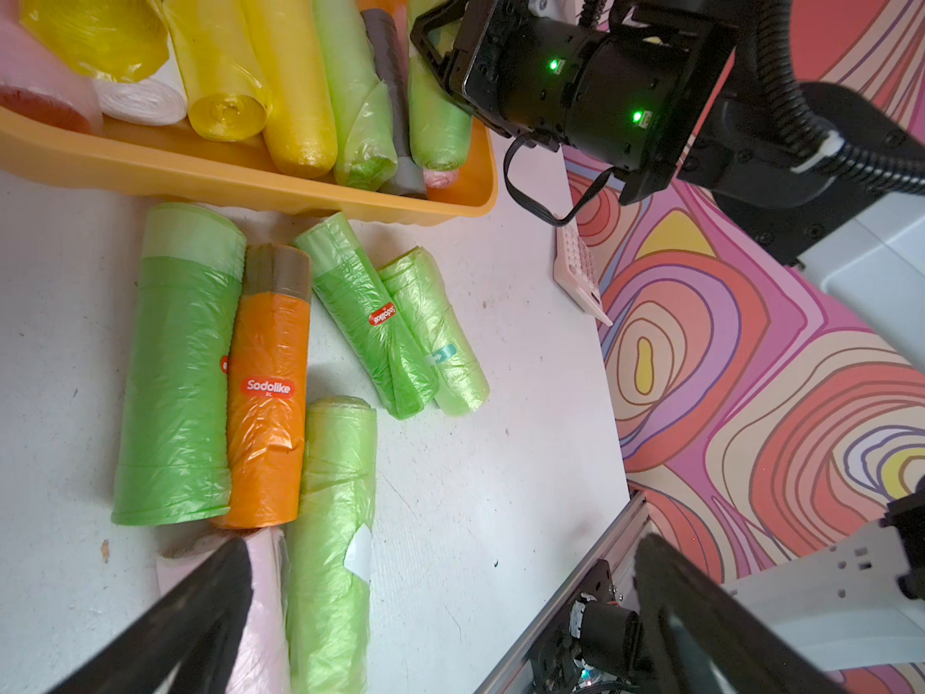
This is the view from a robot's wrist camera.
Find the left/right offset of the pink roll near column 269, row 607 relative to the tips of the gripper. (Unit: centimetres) Left: 8 centimetres.
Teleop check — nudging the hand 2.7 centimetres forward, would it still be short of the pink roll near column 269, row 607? Yes.
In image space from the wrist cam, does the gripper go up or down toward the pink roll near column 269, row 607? Down.
